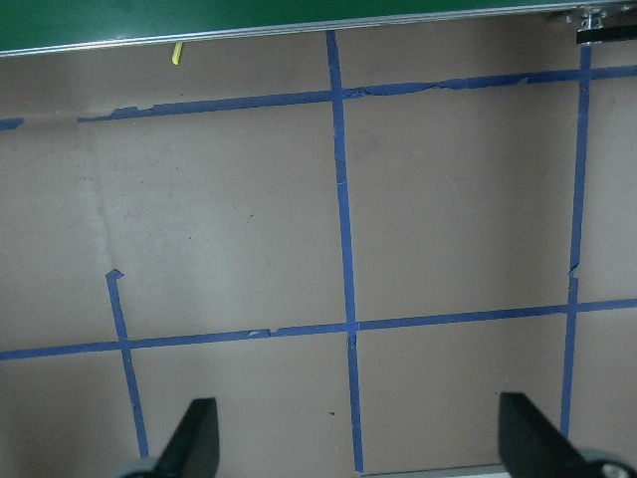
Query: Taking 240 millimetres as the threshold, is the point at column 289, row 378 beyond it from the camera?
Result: Yes.
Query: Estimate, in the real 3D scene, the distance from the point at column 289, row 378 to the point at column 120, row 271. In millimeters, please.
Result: 215 millimetres.
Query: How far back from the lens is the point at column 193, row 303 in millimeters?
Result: 490 millimetres.
